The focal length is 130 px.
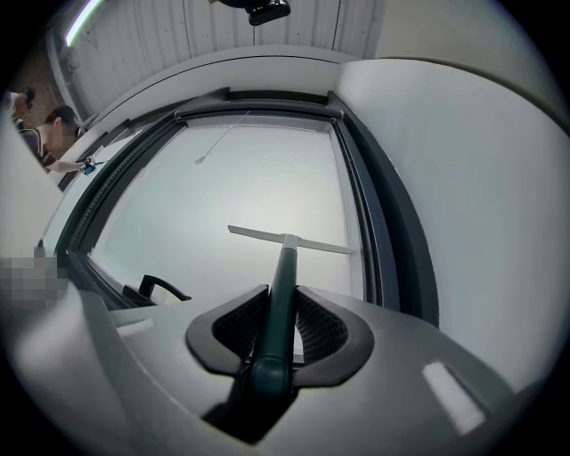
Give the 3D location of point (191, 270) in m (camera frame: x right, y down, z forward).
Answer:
(-0.183, 0.090, 0.221)

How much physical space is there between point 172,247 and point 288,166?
0.370 meters

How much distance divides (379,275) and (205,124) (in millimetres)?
866

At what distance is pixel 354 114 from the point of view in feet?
1.457

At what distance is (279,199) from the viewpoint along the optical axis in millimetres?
323

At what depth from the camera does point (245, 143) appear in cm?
45.2

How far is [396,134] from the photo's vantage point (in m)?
0.234

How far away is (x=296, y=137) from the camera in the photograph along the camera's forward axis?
0.495m

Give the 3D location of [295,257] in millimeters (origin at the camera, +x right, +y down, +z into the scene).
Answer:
(8, 35, 135)

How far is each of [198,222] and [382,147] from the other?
0.505 meters

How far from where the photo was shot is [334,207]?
323mm

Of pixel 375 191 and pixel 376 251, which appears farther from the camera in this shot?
pixel 375 191

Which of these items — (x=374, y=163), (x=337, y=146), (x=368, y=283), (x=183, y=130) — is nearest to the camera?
(x=368, y=283)

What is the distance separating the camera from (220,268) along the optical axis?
230 millimetres

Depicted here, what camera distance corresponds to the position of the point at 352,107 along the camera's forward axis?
48.0 centimetres

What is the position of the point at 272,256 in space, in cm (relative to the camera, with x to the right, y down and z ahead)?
(-2.7, 6.2, 25.2)

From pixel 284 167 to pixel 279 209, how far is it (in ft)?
0.513

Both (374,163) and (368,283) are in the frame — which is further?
(374,163)

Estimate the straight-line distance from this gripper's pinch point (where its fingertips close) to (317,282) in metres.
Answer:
0.150

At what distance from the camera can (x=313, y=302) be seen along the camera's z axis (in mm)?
76

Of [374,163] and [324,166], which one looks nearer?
[374,163]

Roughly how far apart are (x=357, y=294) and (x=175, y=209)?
44.2 cm

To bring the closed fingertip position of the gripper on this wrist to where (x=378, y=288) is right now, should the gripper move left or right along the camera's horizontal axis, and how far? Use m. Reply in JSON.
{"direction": "right", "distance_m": 0.136}

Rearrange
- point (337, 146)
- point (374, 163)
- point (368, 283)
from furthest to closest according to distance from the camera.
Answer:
point (337, 146)
point (374, 163)
point (368, 283)

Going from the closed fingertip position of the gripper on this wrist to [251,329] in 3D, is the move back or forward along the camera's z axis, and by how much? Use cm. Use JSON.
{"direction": "back", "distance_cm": 3.3}

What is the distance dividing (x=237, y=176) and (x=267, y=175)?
8.5 centimetres

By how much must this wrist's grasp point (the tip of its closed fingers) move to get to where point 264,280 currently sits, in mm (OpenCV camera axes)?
(-32, 47, 121)
